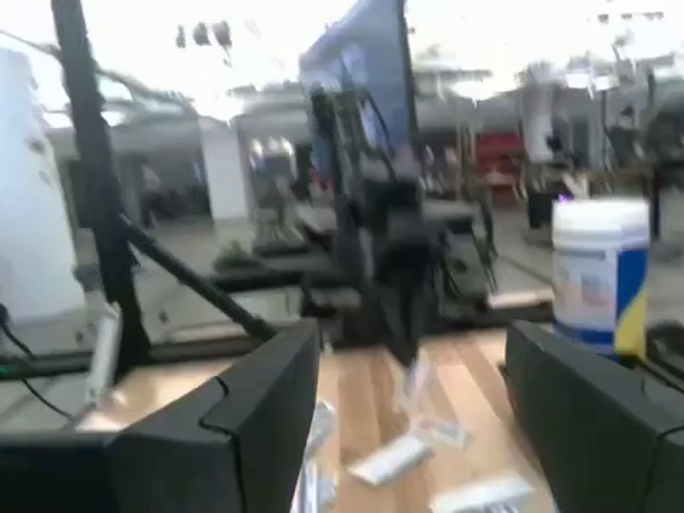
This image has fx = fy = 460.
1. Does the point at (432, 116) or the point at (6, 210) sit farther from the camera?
the point at (432, 116)
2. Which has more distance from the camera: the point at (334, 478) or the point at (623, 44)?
the point at (623, 44)
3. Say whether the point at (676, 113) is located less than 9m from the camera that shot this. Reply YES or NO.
YES
